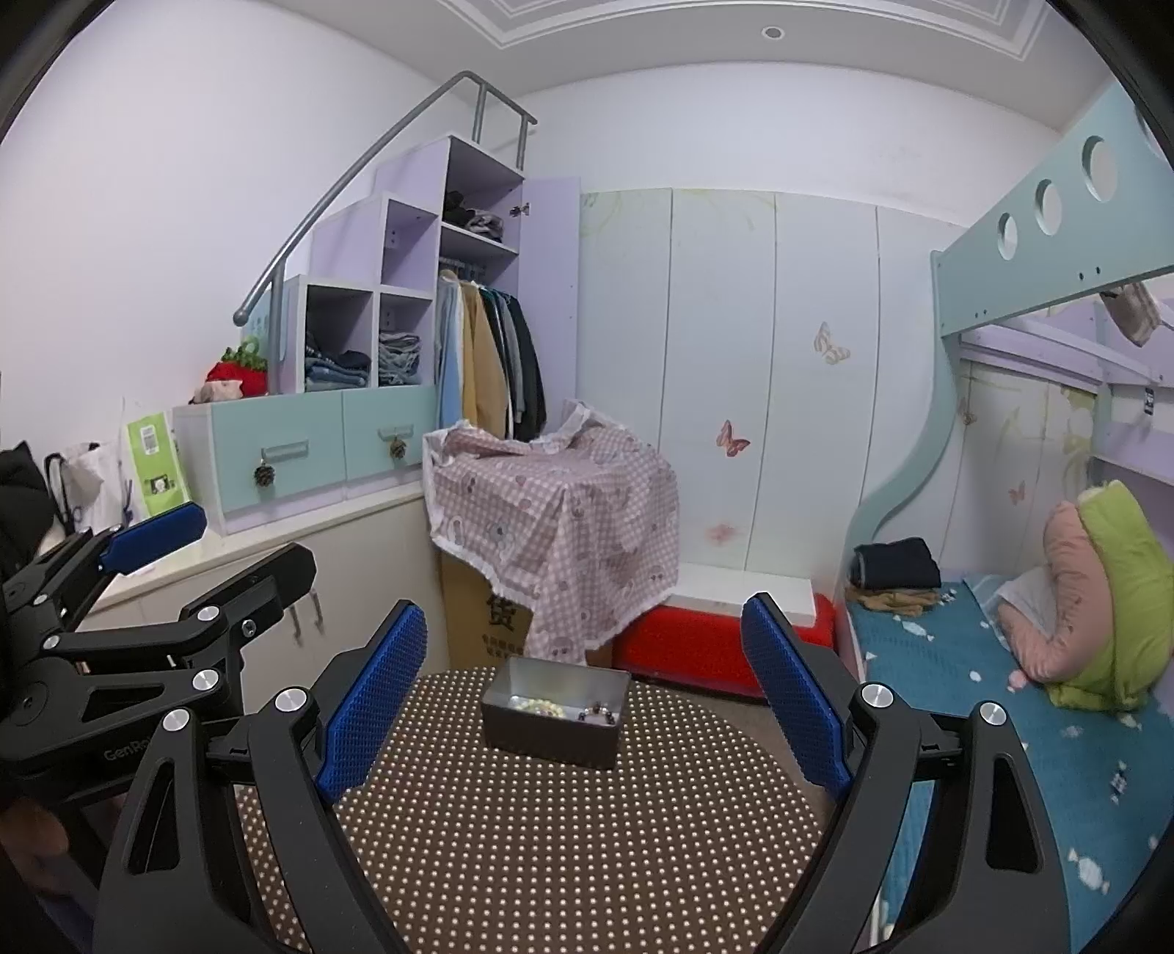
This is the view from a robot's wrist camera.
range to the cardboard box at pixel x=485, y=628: 130.0 cm
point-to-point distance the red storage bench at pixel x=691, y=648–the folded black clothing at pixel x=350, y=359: 138.9 cm
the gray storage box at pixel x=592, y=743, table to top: 6.4 cm
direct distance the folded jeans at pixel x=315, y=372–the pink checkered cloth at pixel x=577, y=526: 76.2 cm
